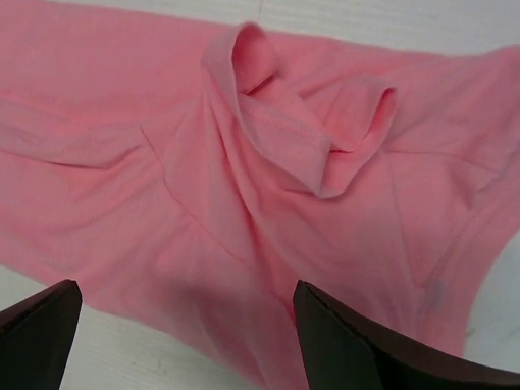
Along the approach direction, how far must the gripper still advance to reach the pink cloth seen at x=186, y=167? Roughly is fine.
About 110 mm
